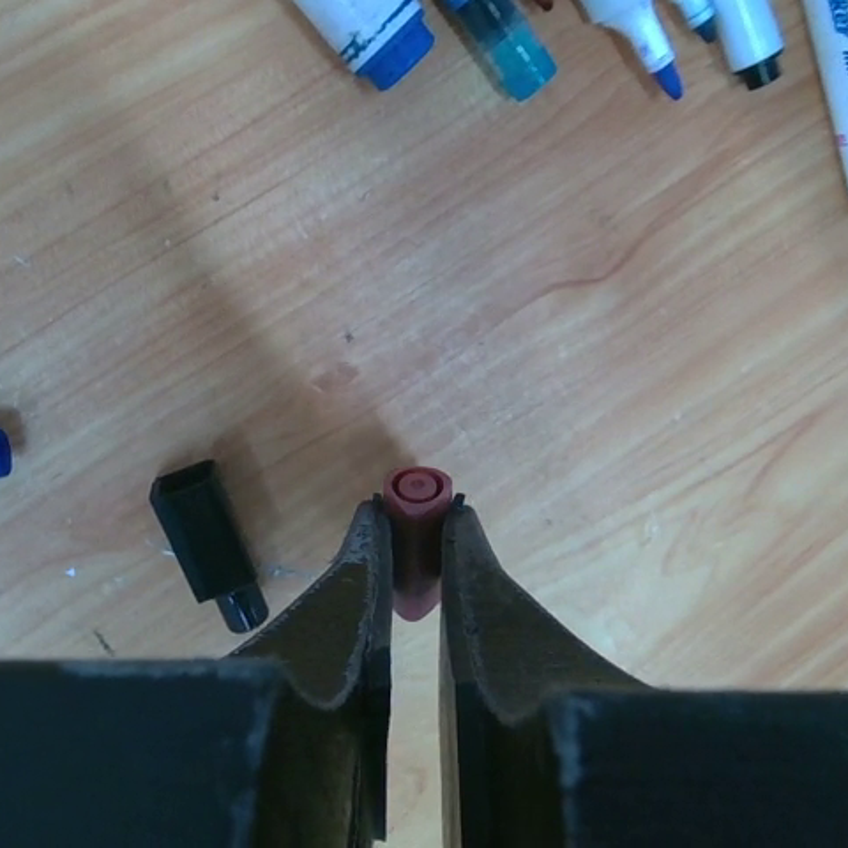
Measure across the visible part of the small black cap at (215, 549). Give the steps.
Real size ~ 1.2 cm
Edges: (179, 563), (243, 539)
Size in pixels = sqrt((243 - 179)**2 + (563 - 539)**2) = 68 px
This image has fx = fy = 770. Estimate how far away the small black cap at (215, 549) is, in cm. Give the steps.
Distance = focal length * real size / size in pixels = 770 * 1.2 / 68 = 13.6 cm
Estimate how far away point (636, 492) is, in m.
0.177
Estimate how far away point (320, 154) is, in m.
0.138
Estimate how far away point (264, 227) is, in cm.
13.9
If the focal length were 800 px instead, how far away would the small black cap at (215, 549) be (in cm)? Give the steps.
Distance = focal length * real size / size in pixels = 800 * 1.2 / 68 = 14.1 cm
